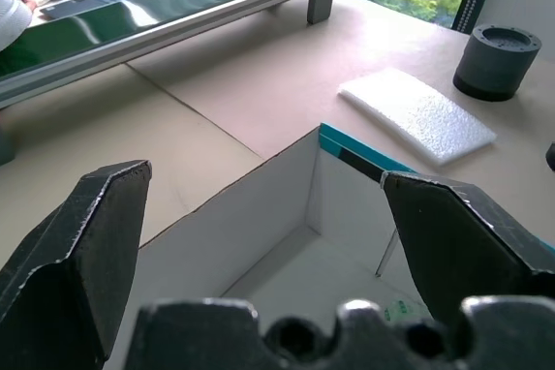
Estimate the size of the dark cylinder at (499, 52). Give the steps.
Real size ≈ 8.8 cm
Edges: (480, 99), (511, 27)
Size in the image = sqrt((511 - 480)^2 + (99 - 27)^2) = 78 px
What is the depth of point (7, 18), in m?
0.327
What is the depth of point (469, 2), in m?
0.783
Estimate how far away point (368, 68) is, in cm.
46.3
